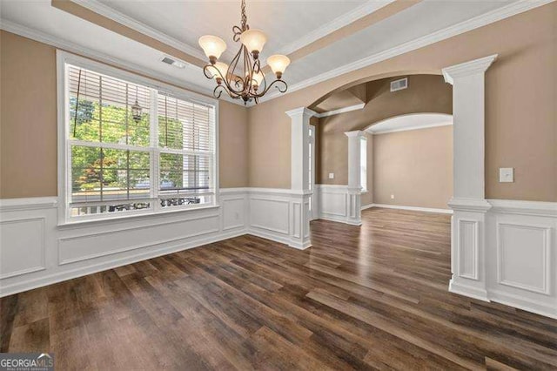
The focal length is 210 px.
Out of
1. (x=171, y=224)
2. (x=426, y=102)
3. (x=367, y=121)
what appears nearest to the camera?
(x=171, y=224)

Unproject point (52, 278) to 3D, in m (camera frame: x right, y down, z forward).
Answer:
(-2.60, 1.07, 2.47)

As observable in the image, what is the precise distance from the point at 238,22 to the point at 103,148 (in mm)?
2355

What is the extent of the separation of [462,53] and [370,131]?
603cm

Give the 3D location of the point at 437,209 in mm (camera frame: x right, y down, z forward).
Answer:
(5255, 792, 7113)

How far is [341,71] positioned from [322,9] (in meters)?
0.97

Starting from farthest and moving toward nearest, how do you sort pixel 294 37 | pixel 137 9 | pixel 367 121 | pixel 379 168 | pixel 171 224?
pixel 379 168 > pixel 367 121 > pixel 171 224 > pixel 294 37 > pixel 137 9

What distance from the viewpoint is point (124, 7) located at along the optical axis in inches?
88.9

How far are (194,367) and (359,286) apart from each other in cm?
176

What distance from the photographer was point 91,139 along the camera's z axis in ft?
9.06

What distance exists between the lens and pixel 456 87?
226 centimetres

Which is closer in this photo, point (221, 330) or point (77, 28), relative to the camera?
point (221, 330)

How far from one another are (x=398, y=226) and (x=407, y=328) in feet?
12.8

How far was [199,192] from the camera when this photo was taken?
3.90 meters

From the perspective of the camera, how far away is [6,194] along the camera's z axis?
223cm

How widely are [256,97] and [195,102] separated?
208 centimetres

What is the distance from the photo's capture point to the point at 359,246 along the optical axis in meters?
3.74

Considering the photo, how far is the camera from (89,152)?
275 cm

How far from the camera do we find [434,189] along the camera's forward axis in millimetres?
7164

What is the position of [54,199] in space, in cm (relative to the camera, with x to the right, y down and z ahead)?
(-258, 17, 248)

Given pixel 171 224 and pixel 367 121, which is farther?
pixel 367 121

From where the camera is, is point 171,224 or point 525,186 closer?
point 525,186

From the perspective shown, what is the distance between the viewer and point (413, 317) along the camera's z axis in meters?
1.88
